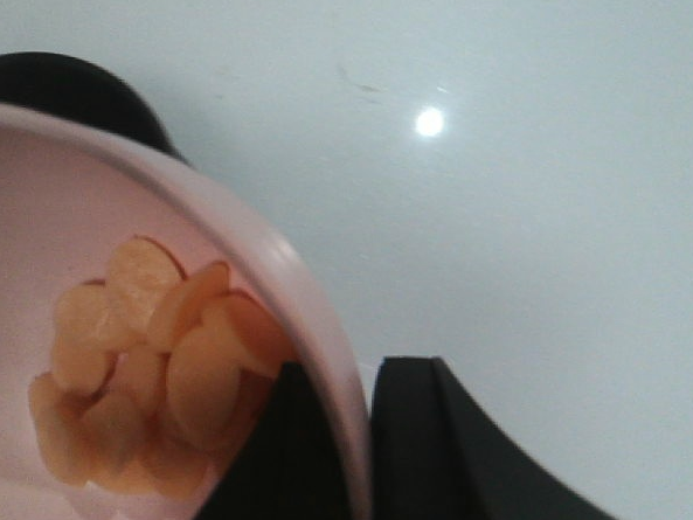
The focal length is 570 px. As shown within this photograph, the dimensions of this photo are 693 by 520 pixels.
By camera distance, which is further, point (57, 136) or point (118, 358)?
point (118, 358)

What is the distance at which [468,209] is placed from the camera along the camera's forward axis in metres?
0.31

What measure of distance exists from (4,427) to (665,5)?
0.38 metres

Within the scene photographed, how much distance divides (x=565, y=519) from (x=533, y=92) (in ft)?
0.96

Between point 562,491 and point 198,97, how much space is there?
33.2cm

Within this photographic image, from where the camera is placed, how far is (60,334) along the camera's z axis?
0.520ft

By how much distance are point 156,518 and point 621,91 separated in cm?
30.5

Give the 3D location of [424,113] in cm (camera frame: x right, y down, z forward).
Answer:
(4.6, -8.5, 33.0)

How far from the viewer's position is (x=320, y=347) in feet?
0.51

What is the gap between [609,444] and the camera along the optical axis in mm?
266

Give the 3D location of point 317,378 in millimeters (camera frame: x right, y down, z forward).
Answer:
(-6, 23, 111)

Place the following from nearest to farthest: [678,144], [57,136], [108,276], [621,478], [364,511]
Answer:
[364,511], [57,136], [108,276], [621,478], [678,144]

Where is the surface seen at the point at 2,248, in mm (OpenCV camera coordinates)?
(-87, -3, 149)

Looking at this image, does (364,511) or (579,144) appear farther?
(579,144)

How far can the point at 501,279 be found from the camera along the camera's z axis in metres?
0.30

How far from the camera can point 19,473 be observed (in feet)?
0.53

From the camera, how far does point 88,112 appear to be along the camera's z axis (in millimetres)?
279

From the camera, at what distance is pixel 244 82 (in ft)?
1.16

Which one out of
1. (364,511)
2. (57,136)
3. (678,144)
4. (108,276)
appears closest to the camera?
(364,511)

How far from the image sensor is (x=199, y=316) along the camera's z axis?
0.491ft

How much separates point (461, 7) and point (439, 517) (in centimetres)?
33.0

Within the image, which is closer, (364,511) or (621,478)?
(364,511)

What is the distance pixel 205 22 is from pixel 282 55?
2.33 inches
